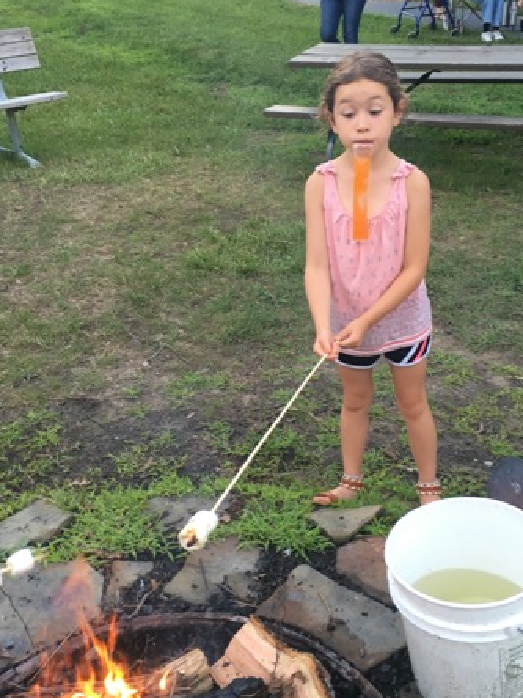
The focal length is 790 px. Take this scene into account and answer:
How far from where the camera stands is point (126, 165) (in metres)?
7.13

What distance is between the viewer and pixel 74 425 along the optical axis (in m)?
3.58

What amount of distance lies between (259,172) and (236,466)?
4.07 m

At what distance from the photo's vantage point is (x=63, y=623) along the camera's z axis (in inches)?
96.5

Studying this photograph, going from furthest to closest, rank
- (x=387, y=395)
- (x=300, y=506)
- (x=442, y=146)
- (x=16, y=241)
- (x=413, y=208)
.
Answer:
(x=442, y=146), (x=16, y=241), (x=387, y=395), (x=300, y=506), (x=413, y=208)

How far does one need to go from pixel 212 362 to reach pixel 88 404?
68 centimetres

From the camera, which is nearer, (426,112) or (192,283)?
(192,283)

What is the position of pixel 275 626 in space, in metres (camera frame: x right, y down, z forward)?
(0.04, 0.79, 2.23)

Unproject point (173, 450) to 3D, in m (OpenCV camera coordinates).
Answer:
(-0.37, 0.43, 3.36)

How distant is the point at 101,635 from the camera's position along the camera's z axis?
88.7 inches

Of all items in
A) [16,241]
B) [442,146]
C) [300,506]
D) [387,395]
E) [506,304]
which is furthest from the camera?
[442,146]

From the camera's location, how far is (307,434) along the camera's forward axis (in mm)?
3424

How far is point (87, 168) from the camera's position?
7114 mm

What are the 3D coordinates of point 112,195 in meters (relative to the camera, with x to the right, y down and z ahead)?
(-1.21, -1.25, 6.46)

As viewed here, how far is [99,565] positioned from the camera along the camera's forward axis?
269cm

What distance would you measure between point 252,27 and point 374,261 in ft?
34.8

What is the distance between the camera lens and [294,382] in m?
3.80

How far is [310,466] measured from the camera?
10.6ft

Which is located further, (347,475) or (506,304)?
(506,304)

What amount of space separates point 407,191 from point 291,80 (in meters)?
7.20

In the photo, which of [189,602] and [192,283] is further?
[192,283]

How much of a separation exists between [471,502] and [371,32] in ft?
35.9

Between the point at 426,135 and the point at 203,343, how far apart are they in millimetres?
4158
